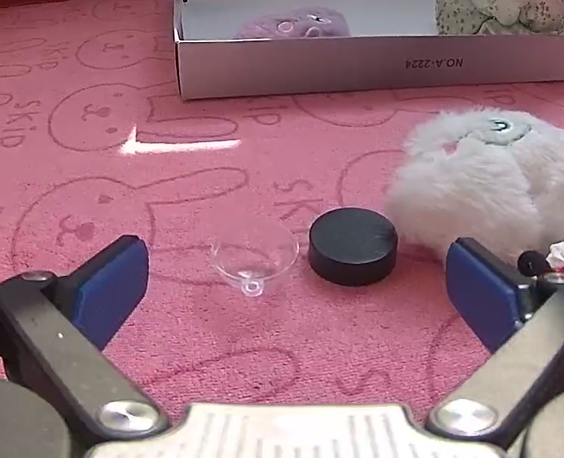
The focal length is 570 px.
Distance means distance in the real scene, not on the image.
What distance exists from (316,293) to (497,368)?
0.131 m

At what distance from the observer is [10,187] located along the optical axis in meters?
0.251

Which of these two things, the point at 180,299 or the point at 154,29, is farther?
the point at 154,29

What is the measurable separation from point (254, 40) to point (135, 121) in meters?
0.079

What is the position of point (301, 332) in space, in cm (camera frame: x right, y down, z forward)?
(0.6, 3.5, 19.0)

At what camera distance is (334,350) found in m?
0.184

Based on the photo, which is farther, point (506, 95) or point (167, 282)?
point (506, 95)

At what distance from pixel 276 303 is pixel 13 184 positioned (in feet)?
0.467

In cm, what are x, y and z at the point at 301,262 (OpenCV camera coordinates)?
(0.7, 1.3, 21.7)

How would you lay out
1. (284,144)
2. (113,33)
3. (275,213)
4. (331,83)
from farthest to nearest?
(113,33), (331,83), (284,144), (275,213)

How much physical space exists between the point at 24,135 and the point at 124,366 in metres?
0.171

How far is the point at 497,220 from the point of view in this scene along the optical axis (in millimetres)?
189

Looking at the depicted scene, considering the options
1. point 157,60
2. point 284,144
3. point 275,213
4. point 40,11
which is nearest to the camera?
point 275,213

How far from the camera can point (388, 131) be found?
0.955 ft

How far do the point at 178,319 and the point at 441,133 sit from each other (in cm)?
12.1

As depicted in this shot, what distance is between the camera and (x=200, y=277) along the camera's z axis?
0.210m

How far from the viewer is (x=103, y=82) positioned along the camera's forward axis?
0.340 metres

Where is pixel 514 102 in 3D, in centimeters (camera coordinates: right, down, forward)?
(13.9, -7.1, 31.5)

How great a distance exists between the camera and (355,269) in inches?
7.95

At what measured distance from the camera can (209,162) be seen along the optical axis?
0.269 metres

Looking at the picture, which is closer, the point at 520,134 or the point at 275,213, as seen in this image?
the point at 520,134

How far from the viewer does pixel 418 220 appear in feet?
0.653

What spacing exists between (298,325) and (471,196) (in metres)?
0.074
